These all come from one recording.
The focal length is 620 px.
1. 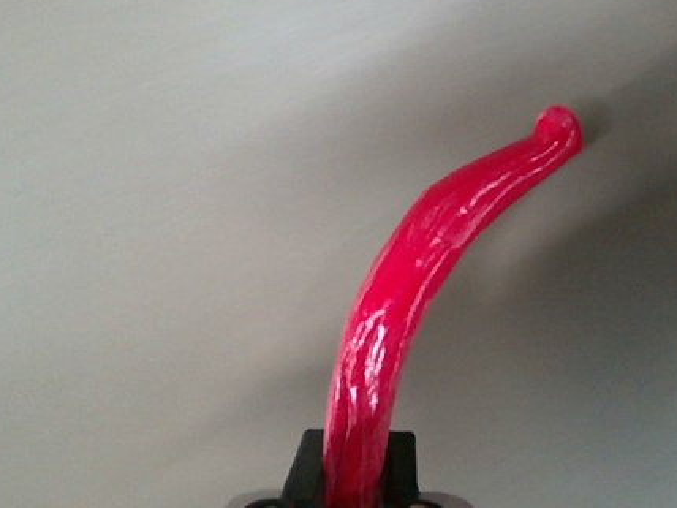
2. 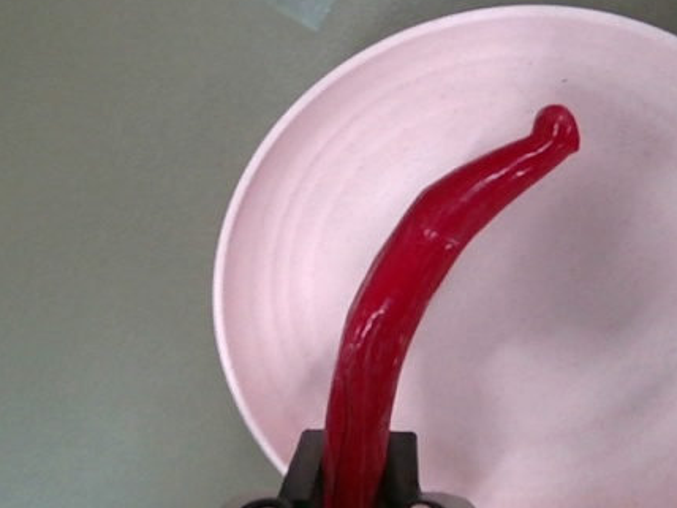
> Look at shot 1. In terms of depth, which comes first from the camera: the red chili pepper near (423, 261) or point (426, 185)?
the red chili pepper near (423, 261)
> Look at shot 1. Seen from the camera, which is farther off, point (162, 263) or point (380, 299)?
point (162, 263)
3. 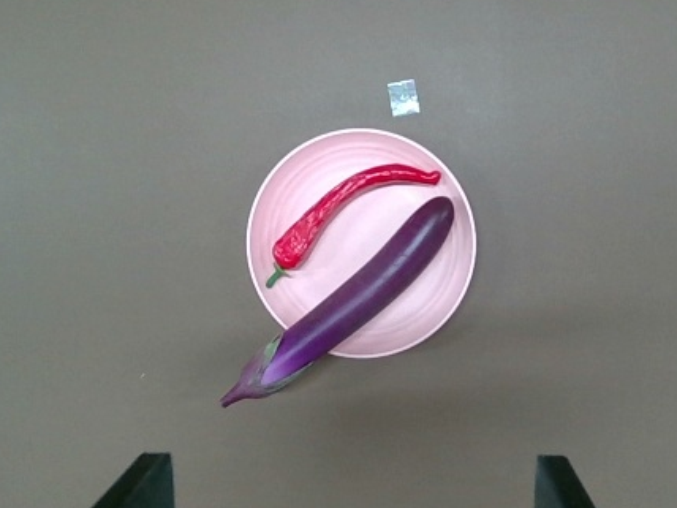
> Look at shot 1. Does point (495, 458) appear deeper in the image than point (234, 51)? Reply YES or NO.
YES
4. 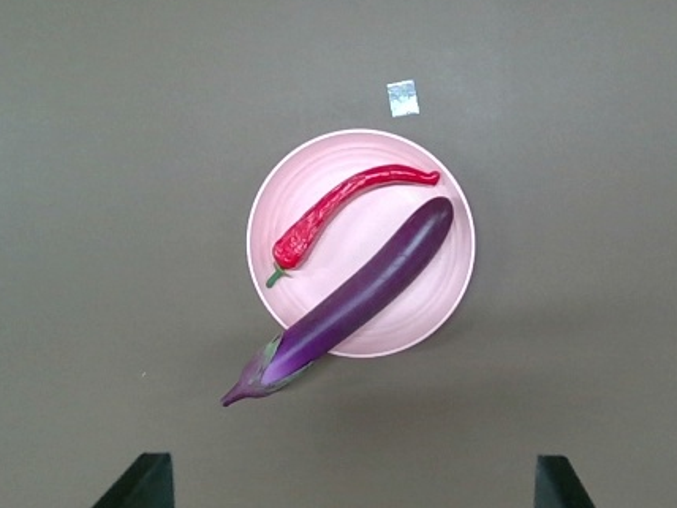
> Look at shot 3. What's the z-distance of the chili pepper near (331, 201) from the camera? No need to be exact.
approximately 52cm
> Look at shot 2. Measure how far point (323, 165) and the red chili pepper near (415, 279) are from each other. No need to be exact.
approximately 6cm
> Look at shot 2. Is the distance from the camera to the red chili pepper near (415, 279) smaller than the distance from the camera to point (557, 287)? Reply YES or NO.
YES
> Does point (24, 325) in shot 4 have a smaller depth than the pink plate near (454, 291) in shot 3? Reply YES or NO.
NO
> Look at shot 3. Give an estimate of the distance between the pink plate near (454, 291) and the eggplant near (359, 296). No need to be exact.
approximately 9cm
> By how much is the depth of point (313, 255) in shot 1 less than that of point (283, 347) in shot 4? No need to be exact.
31cm
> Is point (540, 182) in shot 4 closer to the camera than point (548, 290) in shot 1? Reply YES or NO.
NO
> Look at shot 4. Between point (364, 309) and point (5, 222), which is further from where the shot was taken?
point (5, 222)
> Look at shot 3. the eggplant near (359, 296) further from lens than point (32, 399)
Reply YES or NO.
NO
